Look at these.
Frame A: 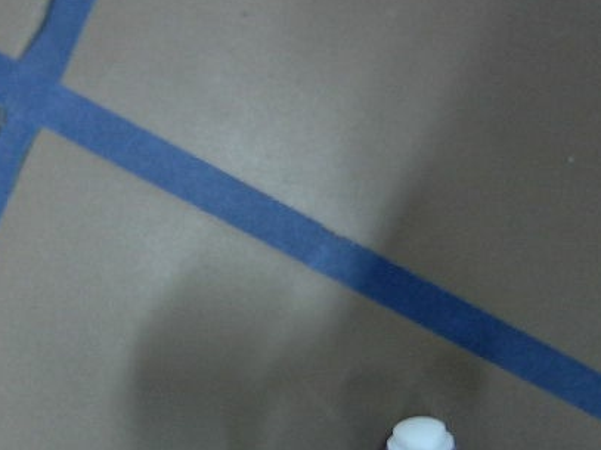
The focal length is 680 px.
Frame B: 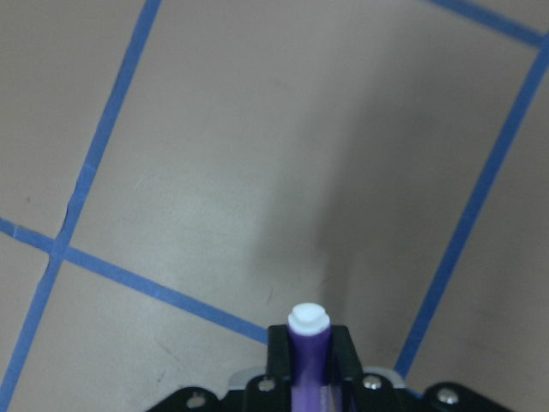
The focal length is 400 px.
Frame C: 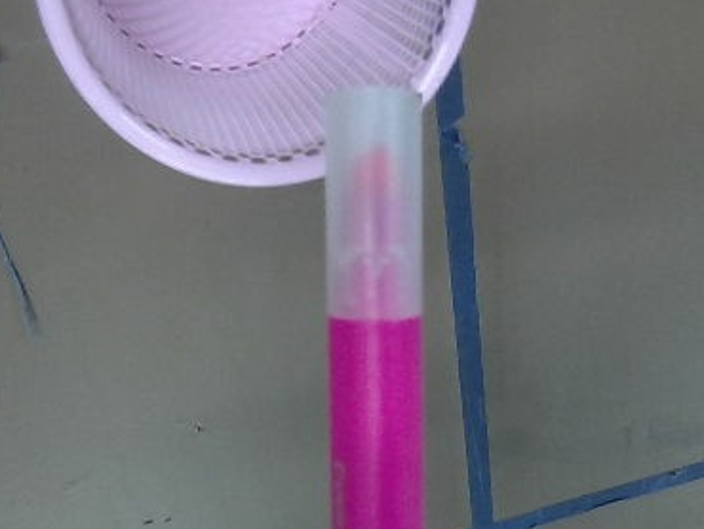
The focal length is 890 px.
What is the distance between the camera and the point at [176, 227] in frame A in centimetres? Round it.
Somewhere near 15 centimetres.
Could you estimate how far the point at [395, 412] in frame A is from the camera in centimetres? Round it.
I'd say 16 centimetres.
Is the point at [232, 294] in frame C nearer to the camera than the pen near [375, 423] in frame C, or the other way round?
The pen near [375, 423] in frame C sits closer.
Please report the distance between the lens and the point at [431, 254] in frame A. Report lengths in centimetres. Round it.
Depth: 15 centimetres.
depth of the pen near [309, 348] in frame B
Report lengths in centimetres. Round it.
14 centimetres from the camera.
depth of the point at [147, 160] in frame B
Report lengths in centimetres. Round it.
The camera is 26 centimetres from the point at [147, 160] in frame B.
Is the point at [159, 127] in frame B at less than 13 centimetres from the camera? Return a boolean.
false
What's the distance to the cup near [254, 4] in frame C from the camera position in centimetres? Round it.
It's 27 centimetres away.
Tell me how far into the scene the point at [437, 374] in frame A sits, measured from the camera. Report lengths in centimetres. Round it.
Its depth is about 16 centimetres.
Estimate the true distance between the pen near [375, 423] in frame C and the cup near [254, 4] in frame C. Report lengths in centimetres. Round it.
~16 centimetres
